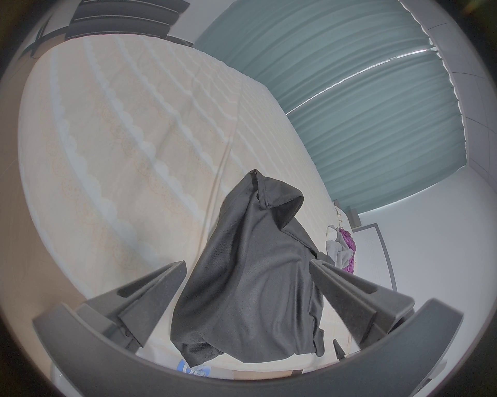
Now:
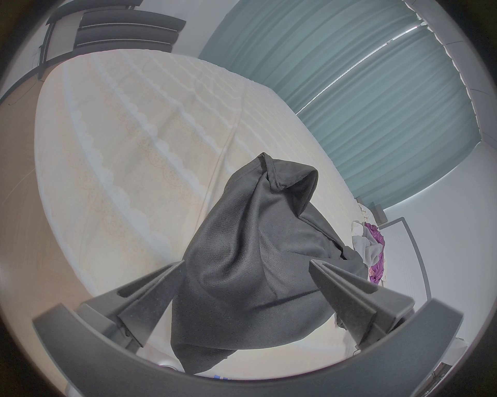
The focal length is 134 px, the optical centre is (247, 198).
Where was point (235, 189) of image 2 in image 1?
[230, 213]
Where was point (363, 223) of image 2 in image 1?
[337, 229]
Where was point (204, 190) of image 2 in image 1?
[203, 215]
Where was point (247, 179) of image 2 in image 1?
[241, 200]
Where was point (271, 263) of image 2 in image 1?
[257, 275]
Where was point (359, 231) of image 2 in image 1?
[333, 236]
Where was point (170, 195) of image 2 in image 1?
[174, 224]
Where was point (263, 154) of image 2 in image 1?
[255, 172]
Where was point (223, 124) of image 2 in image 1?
[219, 137]
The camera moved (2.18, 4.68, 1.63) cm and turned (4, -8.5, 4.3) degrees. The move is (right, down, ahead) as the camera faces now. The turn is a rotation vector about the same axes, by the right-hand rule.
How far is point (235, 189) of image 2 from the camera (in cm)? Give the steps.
Same point in image 1: (230, 213)
Lens distortion: small
With the camera's turn undone = (230, 213) rotated by (-4, 8.5, -4.3) degrees = (251, 223)
Disparity in y = 223 − 189 = 34 px
Pixels from centre = 223 − 198 = 25 px
Depth = (focal length × move down − pixels from centre × move ahead) / disparity = (134 × 4.68 − 25 × 1.63) / 34 = (627.12 − 40.75) / 34 = 586.37 / 34 = 17.2 cm
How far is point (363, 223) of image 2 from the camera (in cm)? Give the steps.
Same point in image 1: (337, 229)
Lens distortion: too large to triangulate
Depth ≈ 59.7 cm
